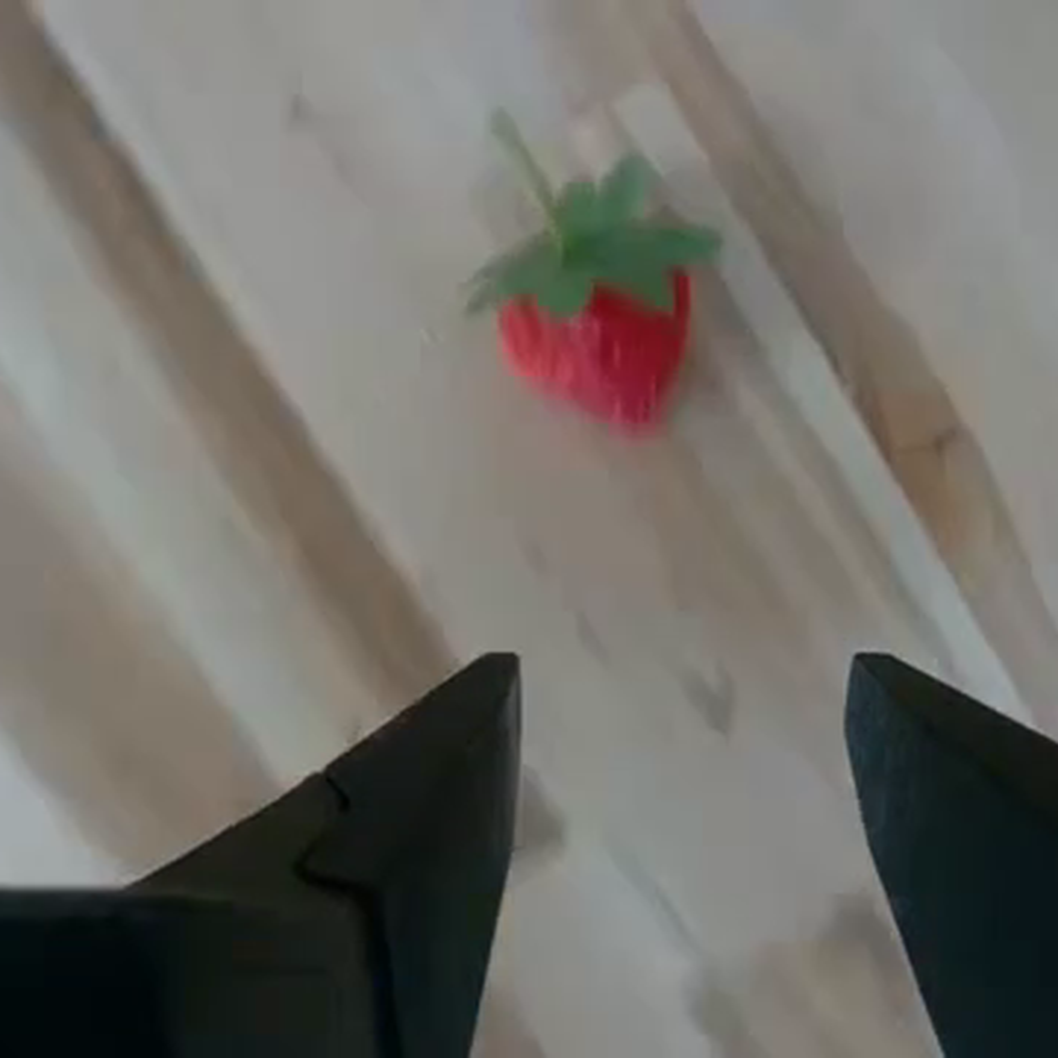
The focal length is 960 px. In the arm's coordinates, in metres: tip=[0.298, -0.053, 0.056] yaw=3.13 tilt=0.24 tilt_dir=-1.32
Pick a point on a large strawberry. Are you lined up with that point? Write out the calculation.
Large strawberry: at (586, 292)
Where the gripper would land: (693, 593)
Gap right in the picture ≈ -0.019 m
Gap up in the picture ≈ 0.053 m
Picture right, in the arm's axes = (cos(yaw), sin(yaw)) = (cos(3.13), sin(3.13)) = (-1.000, 0.012)
Picture up, in the arm's axes = (-sin(yaw), cos(yaw)) = (-0.012, -1.000)
Move = gap right × picture right + gap up × picture up = -0.019 × (-1.000, 0.012) + 0.053 × (-0.012, -1.000) = (0.018, -0.053) m
Goal = tip + move = (0.298, -0.053) + (0.018, -0.053) = (0.316, -0.106) m
Distance to move = √(0.018² + (-0.053)²) = 0.056 m
Lined up (within 0.02 m)? 0.056 ≥ 0.02, so no
